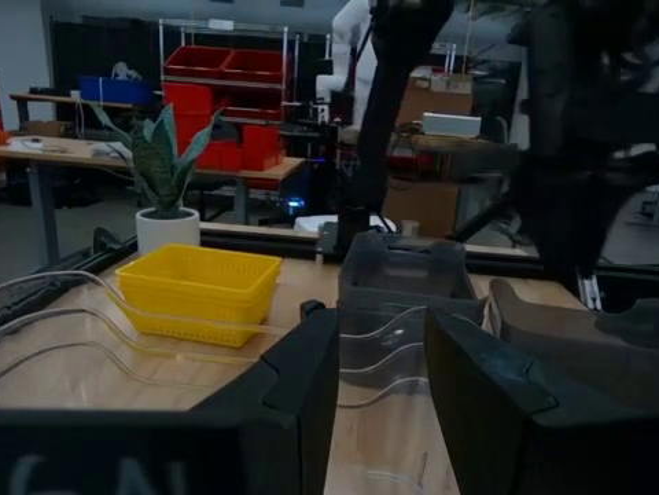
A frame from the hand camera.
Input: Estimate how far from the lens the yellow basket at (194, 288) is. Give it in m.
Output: Somewhere near 0.47 m.
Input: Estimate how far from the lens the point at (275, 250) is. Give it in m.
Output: Somewhere near 0.80 m.
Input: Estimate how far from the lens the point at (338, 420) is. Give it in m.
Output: Somewhere near 0.40 m.
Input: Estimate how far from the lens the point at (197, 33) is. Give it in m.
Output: Somewhere near 4.12 m.
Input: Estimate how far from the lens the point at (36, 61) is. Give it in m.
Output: Somewhere near 4.33 m.
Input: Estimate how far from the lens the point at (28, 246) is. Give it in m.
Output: Somewhere near 3.11 m.
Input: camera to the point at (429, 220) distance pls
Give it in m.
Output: About 2.69 m from the camera.
